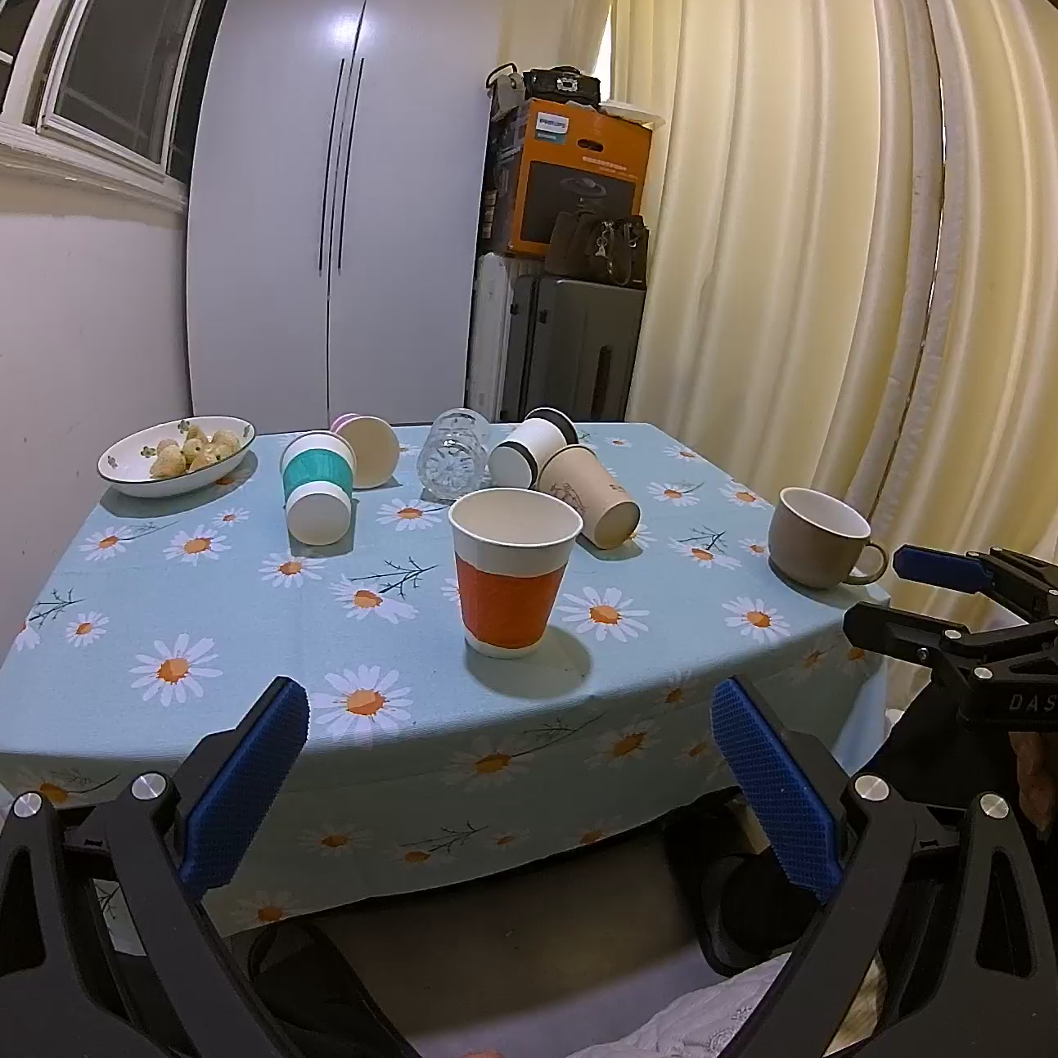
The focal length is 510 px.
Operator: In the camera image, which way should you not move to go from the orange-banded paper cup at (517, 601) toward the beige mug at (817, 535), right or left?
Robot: left
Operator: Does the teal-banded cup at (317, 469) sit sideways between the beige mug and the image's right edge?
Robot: no
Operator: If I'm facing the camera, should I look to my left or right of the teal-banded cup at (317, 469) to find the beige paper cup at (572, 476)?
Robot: left
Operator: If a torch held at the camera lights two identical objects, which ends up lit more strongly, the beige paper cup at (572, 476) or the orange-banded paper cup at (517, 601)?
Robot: the orange-banded paper cup
